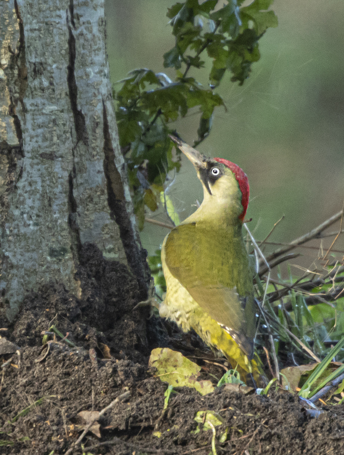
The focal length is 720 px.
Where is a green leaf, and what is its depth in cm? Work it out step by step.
Position in the image: (178, 370)
Edge pixels: (150, 354), (213, 391)
Size in pixels = √((213 - 150)² + (391 - 354)²) = 73 px
Physical size ≈ 6.6 cm
Depth = focal length · physical size / size in pixels = 720 · 6.6 / 73 = 65.1 cm
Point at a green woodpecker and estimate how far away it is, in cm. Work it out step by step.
Position in the image: (214, 265)
Edge pixels: (206, 157), (245, 380)
Size in pixels = √((245 - 206)² + (380 - 157)²) = 226 px
Physical size ≈ 25.0 cm
Depth = focal length · physical size / size in pixels = 720 · 25.0 / 226 = 79.6 cm
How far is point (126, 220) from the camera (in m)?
0.763
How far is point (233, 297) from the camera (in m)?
0.774
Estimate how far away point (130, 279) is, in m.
0.756
